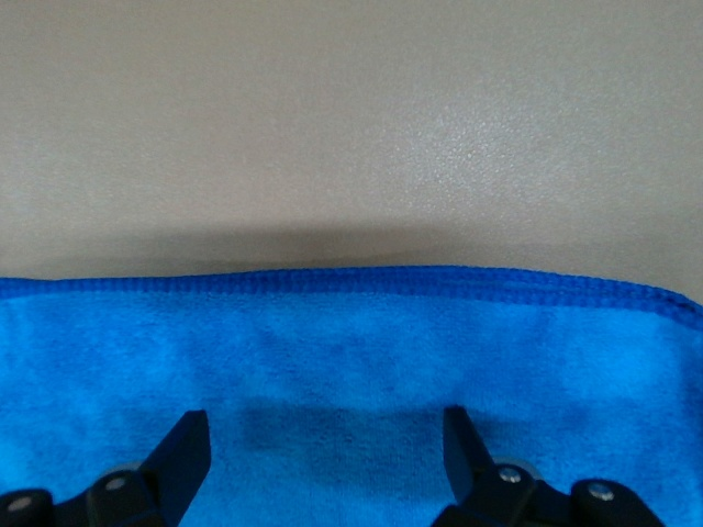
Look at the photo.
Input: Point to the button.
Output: I can't find the button in this picture.
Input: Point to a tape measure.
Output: This photo doesn't show any tape measure.
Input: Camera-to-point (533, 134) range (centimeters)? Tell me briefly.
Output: 13.9 cm from the camera.
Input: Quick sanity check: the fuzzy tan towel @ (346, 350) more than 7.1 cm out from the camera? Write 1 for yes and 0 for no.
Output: I can't tell, because I don't see any fuzzy tan towel.
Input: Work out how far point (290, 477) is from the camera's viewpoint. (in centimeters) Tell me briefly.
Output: Depth: 15.5 cm.
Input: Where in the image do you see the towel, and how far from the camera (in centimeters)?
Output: (352, 362), 14.9 cm
